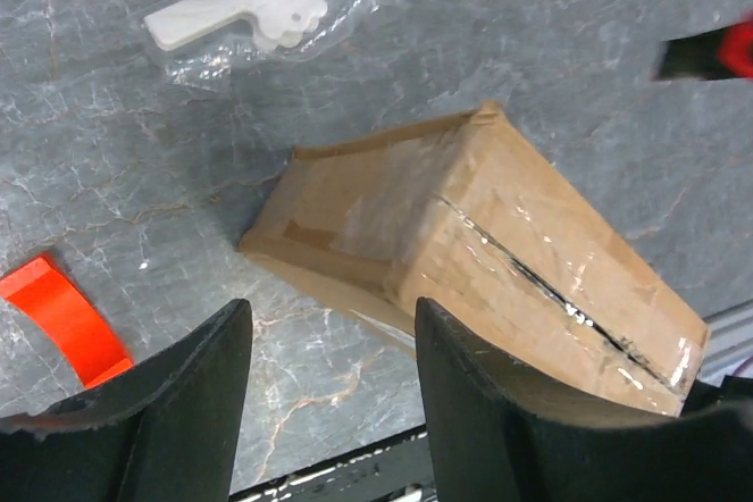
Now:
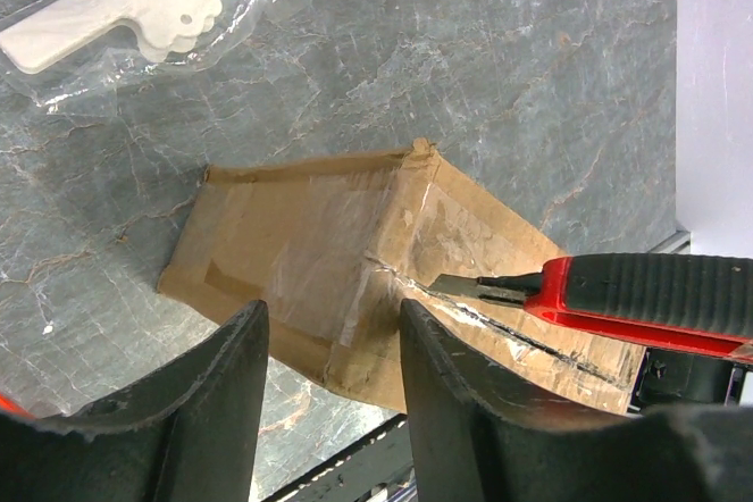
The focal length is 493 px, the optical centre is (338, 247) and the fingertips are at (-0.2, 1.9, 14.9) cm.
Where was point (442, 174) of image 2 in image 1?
[506, 134]
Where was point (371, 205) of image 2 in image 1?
[440, 156]
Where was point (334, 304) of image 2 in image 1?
[399, 233]
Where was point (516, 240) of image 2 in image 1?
[571, 211]
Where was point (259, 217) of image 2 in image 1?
[338, 180]
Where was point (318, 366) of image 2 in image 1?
[378, 278]
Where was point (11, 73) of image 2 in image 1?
[152, 48]
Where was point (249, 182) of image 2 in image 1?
[332, 155]
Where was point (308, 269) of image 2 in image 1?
[378, 212]
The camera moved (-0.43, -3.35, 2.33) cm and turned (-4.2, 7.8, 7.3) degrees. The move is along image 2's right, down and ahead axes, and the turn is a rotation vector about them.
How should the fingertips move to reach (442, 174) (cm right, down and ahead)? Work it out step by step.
In image 1: (506, 134)
Lens distortion: small
Corrected for the turn = (506, 134) rotated by (4.2, -7.8, -7.3) degrees = (419, 84)
Disparity in y = 84 - 174 = -90 px
Pixels from centre = 84 - 247 = -163 px
Depth = (focal length * move down - pixels from centre * move ahead) / disparity = (493 * (-3.35) - (-163) * 2.33) / (-90) = (-1651.55 - (-379.79)) / (-90) = -1271.76 / (-90) = 14.1 cm
Right of the camera = (x - centre x) * depth / focal length = (442 - 338) * 14.1 / 493 = 3.0 cm
Down from the camera = (y - centre y) * depth / focal length = (174 - 247) * 14.1 / 493 = -2.1 cm
From the fingertips = (right, down, depth) - fingertips = (3.0, -2.1, 14.1) - (-0.2, 1.9, 14.9) = (3.2, -4.0, -0.8) cm
Between the fingers? no
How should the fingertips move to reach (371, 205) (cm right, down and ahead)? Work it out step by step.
In image 1: (440, 156)
Lens distortion: small
Corrected for the turn = (440, 156) rotated by (4.2, -7.8, -7.3) degrees = (358, 112)
Disparity in y = 112 - 205 = -93 px
Pixels from centre = 112 - 247 = -135 px
Depth = (focal length * move down - pixels from centre * move ahead) / disparity = (493 * (-3.35) - (-135) * 2.33) / (-93) = (-1651.55 - (-314.55)) / (-93) = -1337 / (-93) = 14.4 cm
Right of the camera = (x - centre x) * depth / focal length = (371 - 338) * 14.4 / 493 = 1.0 cm
Down from the camera = (y - centre y) * depth / focal length = (205 - 247) * 14.4 / 493 = -1.2 cm
From the fingertips = (right, down, depth) - fingertips = (1.0, -1.2, 14.4) - (-0.2, 1.9, 14.9) = (1.2, -3.1, -0.5) cm
Between the fingers? no
